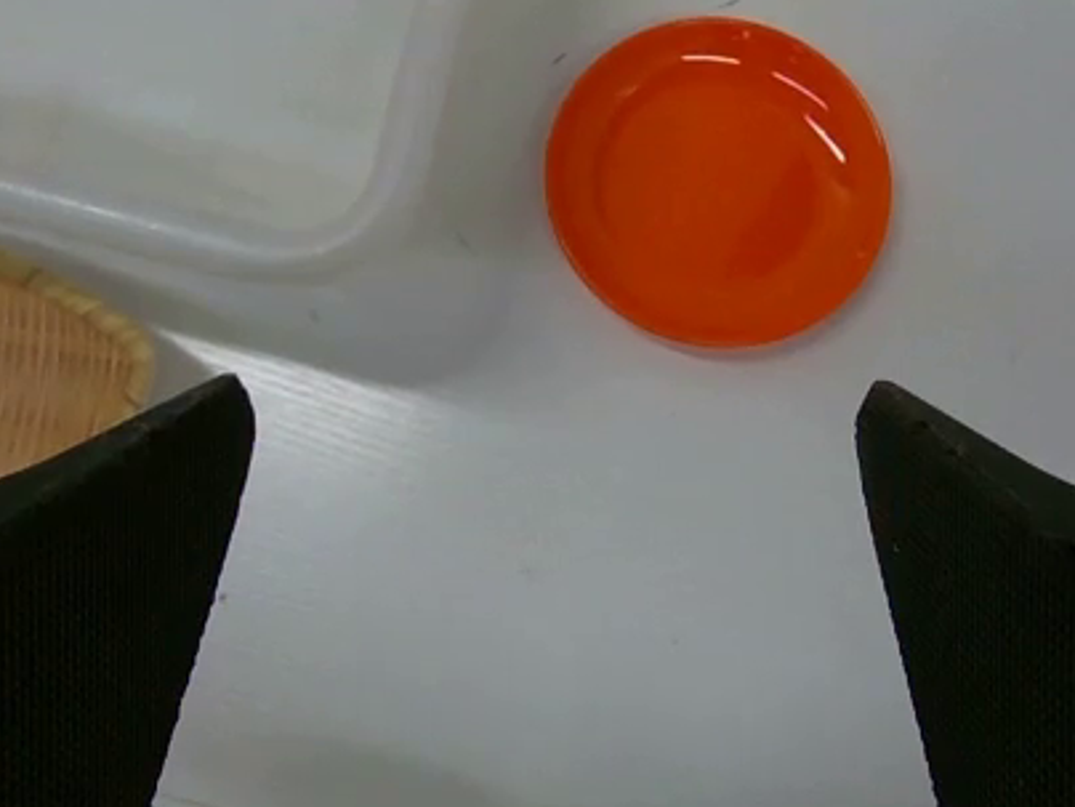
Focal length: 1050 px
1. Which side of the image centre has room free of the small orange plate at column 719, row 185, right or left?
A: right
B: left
B
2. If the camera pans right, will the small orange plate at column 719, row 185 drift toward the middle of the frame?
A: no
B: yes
B
